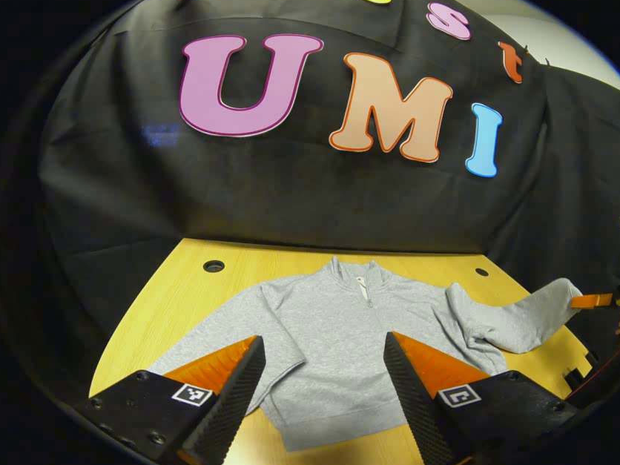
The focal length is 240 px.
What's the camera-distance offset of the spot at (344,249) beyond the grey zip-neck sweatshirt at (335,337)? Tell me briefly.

309 mm more distance.

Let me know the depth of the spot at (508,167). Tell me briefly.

The depth is 580 mm.

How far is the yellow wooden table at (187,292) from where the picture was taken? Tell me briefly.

Close to 423 mm.

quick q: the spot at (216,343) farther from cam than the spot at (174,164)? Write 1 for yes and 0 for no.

0

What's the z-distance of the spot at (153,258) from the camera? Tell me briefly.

Roughly 569 mm.

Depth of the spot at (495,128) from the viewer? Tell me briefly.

That's 507 mm.

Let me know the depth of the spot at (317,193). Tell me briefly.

The depth is 575 mm.

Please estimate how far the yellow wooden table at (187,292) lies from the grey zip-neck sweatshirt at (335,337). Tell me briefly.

Approximately 305 mm.

